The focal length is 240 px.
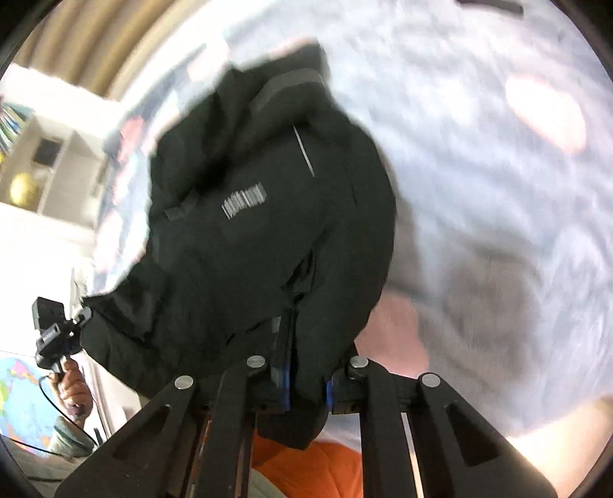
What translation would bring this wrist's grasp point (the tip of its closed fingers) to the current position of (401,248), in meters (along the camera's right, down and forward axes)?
(0.083, -0.043, 0.064)

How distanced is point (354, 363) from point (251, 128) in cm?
30.3

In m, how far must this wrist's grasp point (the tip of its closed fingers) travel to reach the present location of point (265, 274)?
0.127

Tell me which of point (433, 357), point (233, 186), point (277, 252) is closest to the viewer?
point (433, 357)

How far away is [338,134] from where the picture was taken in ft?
0.747

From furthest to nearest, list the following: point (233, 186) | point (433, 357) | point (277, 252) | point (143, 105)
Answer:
point (143, 105) → point (233, 186) → point (277, 252) → point (433, 357)

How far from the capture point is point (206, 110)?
297 millimetres

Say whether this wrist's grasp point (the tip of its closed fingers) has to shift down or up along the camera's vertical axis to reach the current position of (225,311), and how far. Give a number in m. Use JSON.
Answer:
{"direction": "down", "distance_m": 0.031}

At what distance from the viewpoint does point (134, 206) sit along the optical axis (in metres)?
0.577

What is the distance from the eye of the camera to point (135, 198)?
1.936 feet

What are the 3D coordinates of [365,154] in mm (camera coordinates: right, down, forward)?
(58, -97, 207)

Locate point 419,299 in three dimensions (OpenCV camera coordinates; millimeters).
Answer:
(95, 37, 177)

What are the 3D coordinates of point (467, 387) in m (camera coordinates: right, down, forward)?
(0.133, 0.108, 0.137)

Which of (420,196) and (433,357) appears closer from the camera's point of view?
(433,357)

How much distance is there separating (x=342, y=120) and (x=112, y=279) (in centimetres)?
82.8

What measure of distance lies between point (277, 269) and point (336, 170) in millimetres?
115

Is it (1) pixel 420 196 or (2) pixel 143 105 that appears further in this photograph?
(2) pixel 143 105

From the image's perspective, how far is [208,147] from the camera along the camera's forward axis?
30.7cm

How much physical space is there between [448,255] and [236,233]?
0.788ft

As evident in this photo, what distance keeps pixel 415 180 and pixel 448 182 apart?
0.032m

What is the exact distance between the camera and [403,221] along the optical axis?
19.6cm

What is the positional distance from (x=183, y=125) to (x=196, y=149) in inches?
2.44

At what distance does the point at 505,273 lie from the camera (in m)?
0.141

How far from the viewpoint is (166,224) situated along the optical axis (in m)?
0.390

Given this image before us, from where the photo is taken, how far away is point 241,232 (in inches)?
11.33

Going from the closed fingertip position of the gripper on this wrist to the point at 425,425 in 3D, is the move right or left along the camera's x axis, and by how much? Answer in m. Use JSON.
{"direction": "right", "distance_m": 0.034}

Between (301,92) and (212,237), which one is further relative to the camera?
(212,237)
